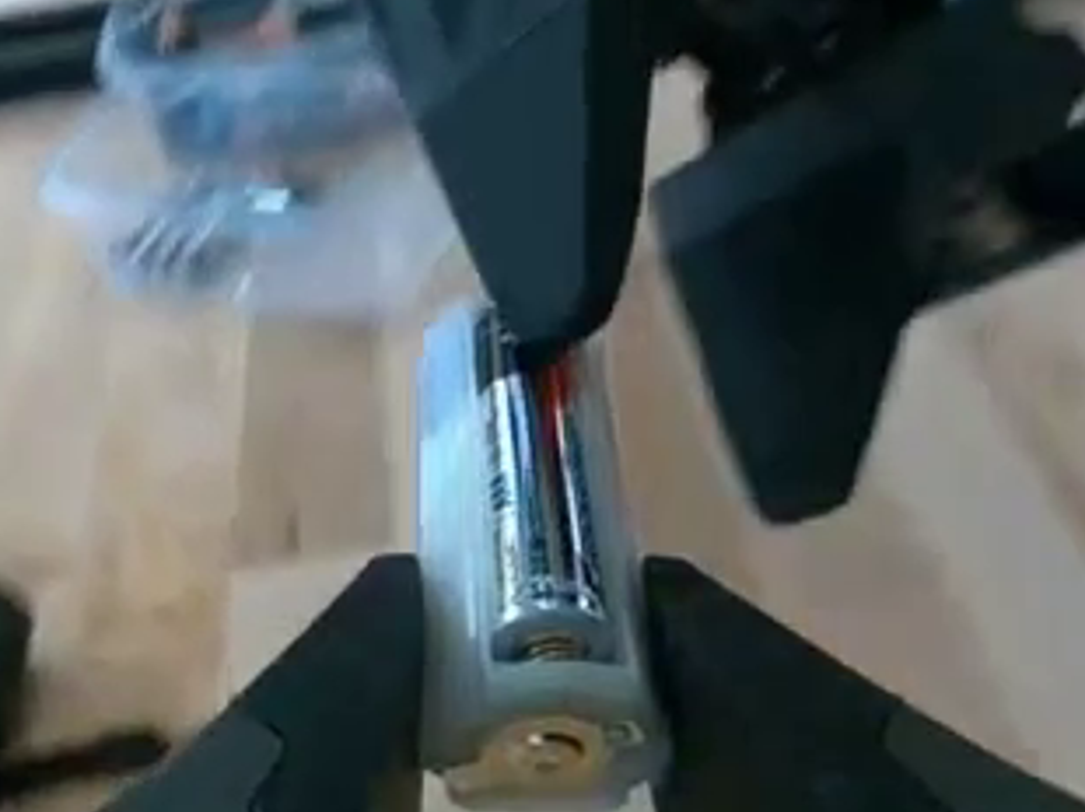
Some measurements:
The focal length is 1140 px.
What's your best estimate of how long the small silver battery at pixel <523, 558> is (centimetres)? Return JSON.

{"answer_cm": 3.9}

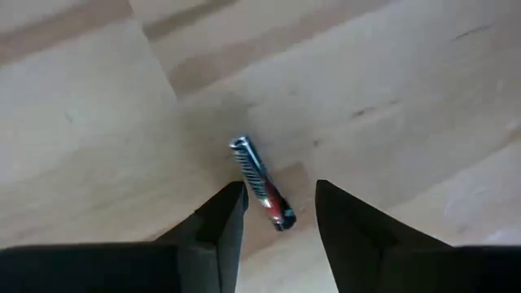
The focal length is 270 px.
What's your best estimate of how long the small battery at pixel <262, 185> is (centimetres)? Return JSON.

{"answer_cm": 4.4}

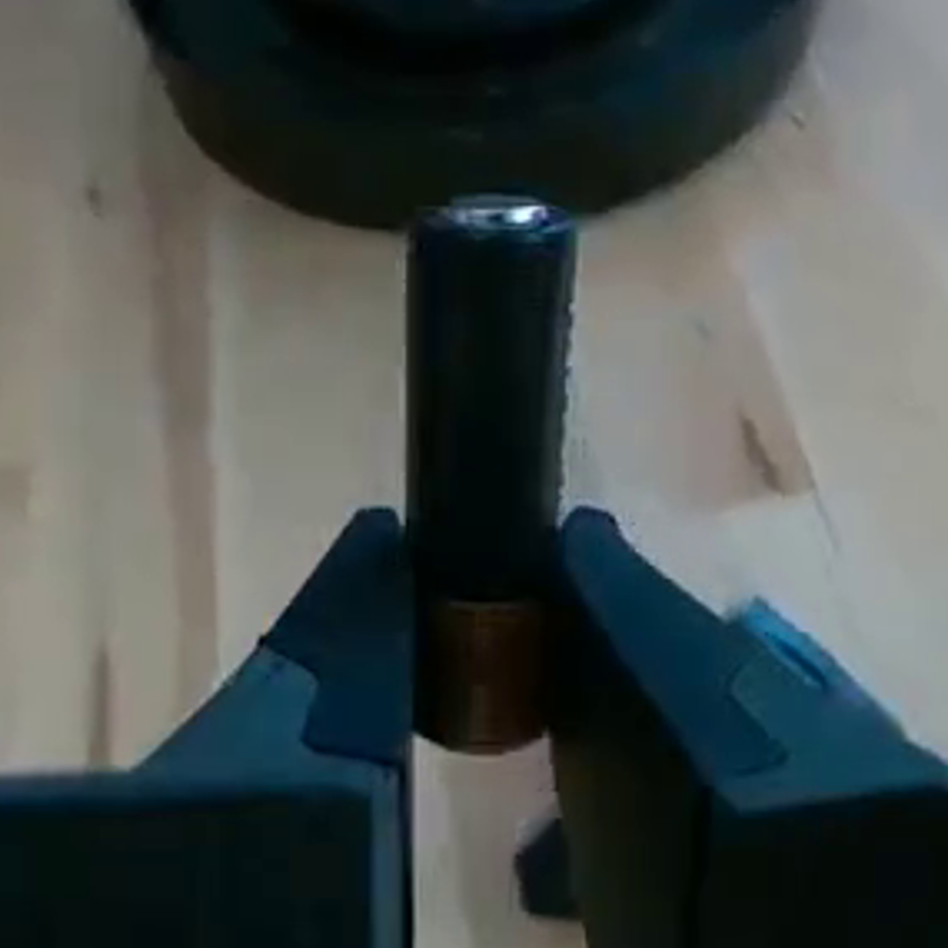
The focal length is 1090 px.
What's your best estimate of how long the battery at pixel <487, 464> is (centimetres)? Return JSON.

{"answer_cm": 4.6}

